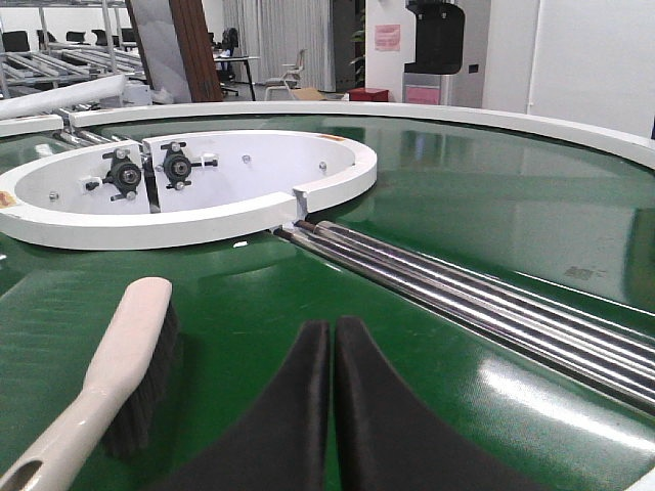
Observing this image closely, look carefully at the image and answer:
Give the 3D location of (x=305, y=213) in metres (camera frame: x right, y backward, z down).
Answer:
(-0.031, -0.719, -0.020)

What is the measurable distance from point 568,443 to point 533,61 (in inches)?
138.40

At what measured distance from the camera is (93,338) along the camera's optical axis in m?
0.453

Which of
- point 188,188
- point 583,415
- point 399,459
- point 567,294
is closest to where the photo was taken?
point 399,459

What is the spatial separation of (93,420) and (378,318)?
0.269m

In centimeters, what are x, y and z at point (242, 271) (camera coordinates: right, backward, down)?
(-9.6, -57.0, 5.0)

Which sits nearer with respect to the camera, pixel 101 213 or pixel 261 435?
pixel 261 435

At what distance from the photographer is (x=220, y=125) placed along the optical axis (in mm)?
1530

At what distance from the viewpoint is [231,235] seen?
0.644 metres

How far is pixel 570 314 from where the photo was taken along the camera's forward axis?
1.557 ft

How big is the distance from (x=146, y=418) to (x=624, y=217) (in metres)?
0.661

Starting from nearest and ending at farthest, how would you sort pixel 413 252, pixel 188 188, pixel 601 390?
pixel 601 390, pixel 413 252, pixel 188 188

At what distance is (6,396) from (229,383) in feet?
0.545

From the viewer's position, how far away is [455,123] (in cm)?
144.0

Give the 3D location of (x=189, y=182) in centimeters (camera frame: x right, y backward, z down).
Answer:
(-31.2, -114.9, -10.1)

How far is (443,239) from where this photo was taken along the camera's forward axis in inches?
25.58

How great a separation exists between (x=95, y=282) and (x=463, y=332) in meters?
0.387

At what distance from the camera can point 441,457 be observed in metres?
0.070

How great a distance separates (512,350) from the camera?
16.59 inches

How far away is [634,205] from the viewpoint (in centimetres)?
74.9

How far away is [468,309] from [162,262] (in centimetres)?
34.8

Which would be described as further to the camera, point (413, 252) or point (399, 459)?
point (413, 252)

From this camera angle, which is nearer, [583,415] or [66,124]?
[583,415]
